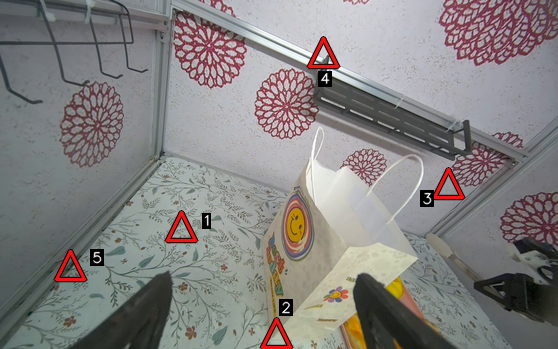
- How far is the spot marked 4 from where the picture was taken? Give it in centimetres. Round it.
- 55 cm
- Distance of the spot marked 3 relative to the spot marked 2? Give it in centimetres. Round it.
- 83 cm
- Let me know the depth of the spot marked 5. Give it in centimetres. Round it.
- 35 cm
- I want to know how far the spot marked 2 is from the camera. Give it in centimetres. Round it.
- 36 cm
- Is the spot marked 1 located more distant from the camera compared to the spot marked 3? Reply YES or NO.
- NO
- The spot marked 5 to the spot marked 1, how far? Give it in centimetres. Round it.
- 20 cm
